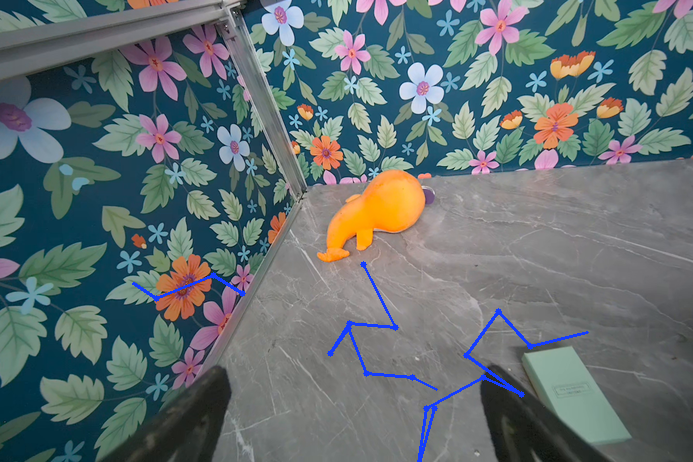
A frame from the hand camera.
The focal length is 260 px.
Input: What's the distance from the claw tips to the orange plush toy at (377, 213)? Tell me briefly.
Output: I'd put it at 38.9 centimetres.
